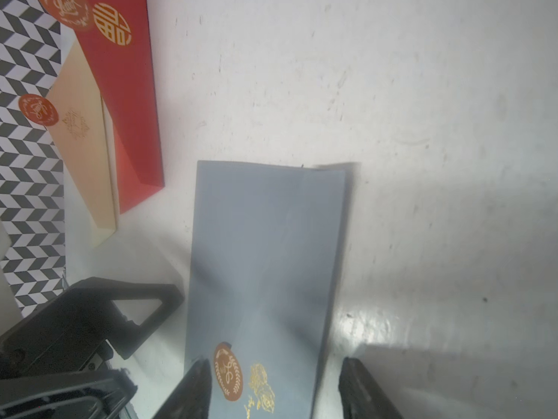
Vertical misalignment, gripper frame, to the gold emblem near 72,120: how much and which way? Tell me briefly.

Target offset 6.4 cm up.

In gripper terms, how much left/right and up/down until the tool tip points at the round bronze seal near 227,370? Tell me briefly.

You'd go 2.1 cm left and 4.9 cm down.

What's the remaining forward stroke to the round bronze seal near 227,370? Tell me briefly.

Looks like 3.4 cm.

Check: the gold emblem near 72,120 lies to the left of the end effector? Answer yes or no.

yes

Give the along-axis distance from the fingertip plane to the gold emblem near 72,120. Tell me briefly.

21.9 cm from the fingertips.

